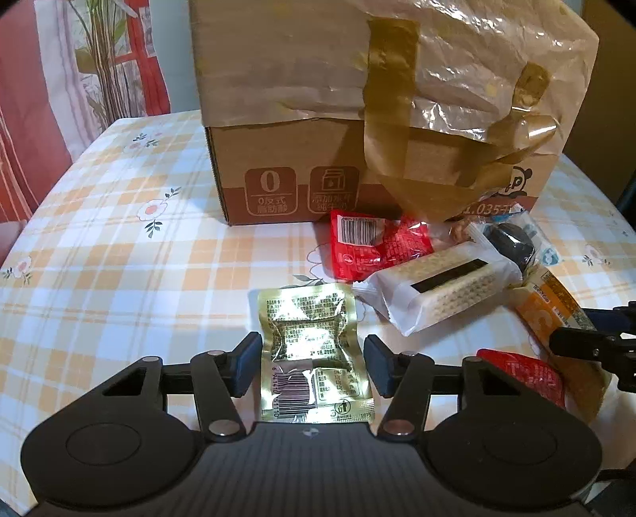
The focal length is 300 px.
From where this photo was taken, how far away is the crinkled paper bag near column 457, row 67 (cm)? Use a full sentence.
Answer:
Relative to the camera, the crinkled paper bag near column 457, row 67 sits at a depth of 13.2 centimetres.
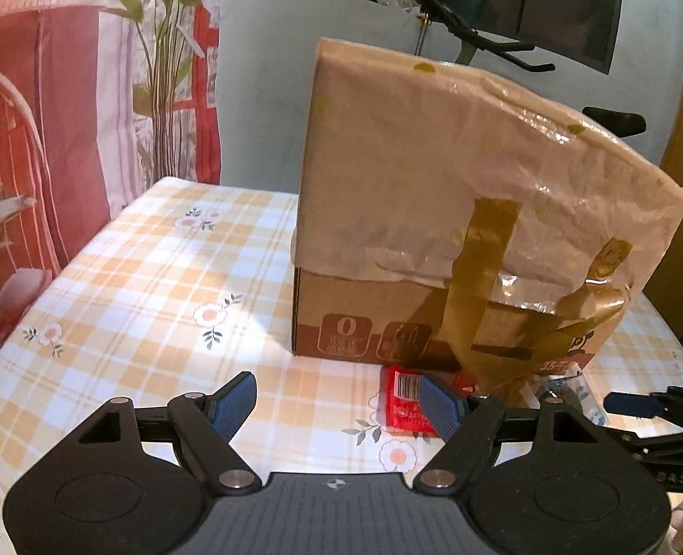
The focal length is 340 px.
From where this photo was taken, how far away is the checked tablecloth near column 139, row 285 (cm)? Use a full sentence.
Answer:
Relative to the camera, the checked tablecloth near column 139, row 285 sits at a depth of 30.1 centimetres.
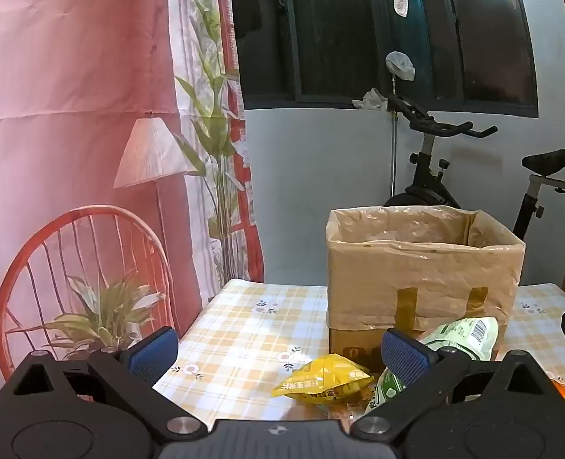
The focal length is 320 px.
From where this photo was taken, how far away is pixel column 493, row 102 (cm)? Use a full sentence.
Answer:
Relative to the camera, pixel column 493, row 102 sits at a depth of 136.1 centimetres.
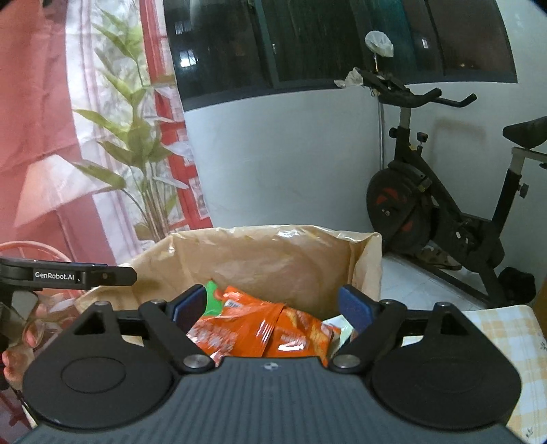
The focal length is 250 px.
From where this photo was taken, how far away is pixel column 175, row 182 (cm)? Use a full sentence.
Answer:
Relative to the camera, pixel column 175, row 182 sits at a depth of 75.5 centimetres.
